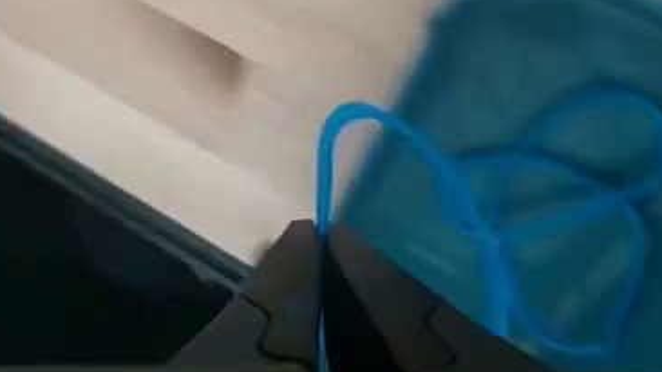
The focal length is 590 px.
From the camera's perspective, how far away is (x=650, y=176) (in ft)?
0.614

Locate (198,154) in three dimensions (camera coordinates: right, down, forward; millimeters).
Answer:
(-56, -13, 242)

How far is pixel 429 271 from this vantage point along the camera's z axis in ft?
0.752

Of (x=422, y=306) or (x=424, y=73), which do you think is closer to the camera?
(x=422, y=306)

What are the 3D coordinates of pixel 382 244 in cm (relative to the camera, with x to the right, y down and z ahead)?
(1.9, 2.2, 23.0)

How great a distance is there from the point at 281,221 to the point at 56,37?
0.404ft

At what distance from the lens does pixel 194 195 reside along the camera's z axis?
0.254 meters

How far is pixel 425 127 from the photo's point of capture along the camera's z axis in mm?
202

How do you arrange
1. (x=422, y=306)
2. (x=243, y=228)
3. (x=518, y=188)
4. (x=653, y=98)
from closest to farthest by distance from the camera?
(x=422, y=306) → (x=653, y=98) → (x=518, y=188) → (x=243, y=228)

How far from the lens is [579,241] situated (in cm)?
20.3

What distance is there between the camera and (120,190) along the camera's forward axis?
0.268 meters

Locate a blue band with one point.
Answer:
(453, 186)

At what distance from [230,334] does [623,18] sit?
151mm

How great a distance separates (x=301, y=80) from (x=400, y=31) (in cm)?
4.0

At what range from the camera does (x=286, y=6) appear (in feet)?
0.652

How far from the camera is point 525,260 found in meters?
0.213

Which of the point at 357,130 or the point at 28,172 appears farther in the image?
the point at 28,172
